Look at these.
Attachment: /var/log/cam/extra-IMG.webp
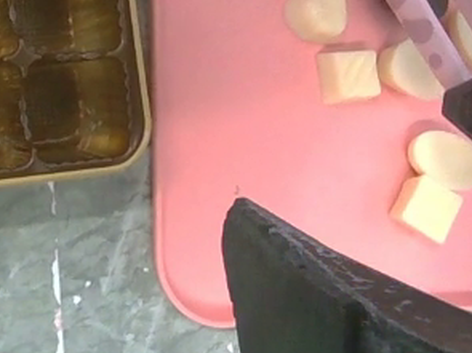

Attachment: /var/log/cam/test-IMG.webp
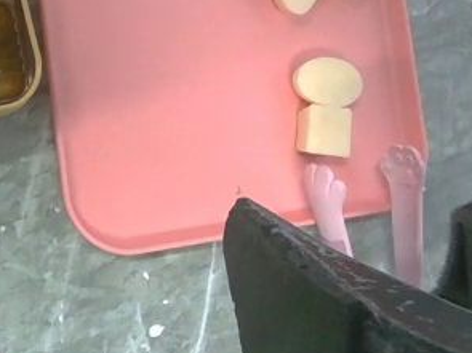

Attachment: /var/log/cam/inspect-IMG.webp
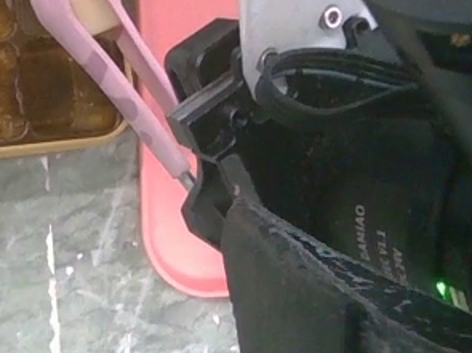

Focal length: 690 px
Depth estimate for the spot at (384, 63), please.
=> 0.167 metres
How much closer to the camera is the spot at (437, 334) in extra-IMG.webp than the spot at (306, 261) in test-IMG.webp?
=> 0.025 metres
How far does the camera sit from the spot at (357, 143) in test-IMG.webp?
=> 0.427 metres
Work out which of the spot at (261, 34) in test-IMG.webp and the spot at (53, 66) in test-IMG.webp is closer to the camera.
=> The spot at (53, 66) in test-IMG.webp
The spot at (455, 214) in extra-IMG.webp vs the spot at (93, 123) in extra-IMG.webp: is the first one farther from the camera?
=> Yes
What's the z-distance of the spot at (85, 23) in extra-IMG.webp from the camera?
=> 0.293 metres
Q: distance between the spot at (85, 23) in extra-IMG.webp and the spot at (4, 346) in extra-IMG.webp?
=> 0.150 metres
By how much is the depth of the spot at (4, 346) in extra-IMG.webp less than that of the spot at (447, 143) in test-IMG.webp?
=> 0.163 metres
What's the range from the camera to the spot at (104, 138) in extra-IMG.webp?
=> 0.294 metres
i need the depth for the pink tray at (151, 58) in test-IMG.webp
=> 0.363 metres
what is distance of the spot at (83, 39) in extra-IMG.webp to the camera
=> 0.293 metres
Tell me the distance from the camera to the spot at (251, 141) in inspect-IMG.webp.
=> 0.170 metres
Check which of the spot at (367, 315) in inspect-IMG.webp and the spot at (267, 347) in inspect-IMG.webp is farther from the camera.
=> The spot at (267, 347) in inspect-IMG.webp
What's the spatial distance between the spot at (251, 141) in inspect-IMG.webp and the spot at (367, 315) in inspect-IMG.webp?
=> 0.083 metres
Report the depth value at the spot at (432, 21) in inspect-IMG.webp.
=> 0.083 metres
